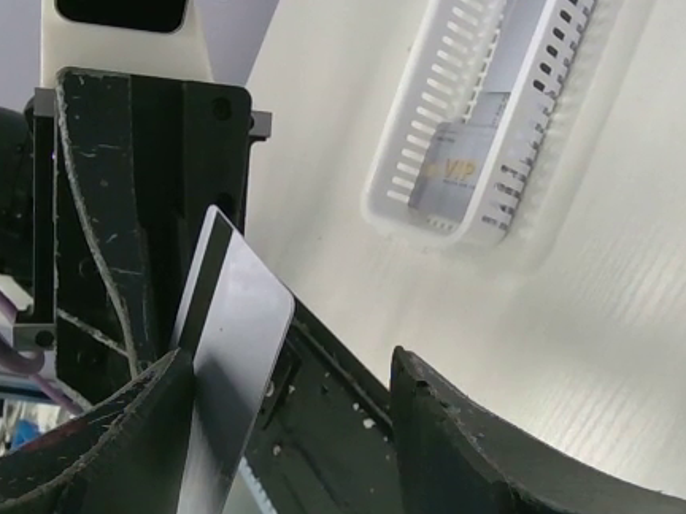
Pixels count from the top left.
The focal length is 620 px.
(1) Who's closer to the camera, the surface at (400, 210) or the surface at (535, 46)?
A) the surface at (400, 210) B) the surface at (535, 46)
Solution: B) the surface at (535, 46)
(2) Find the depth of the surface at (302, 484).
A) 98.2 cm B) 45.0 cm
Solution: B) 45.0 cm
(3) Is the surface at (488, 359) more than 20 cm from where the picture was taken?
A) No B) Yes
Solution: B) Yes
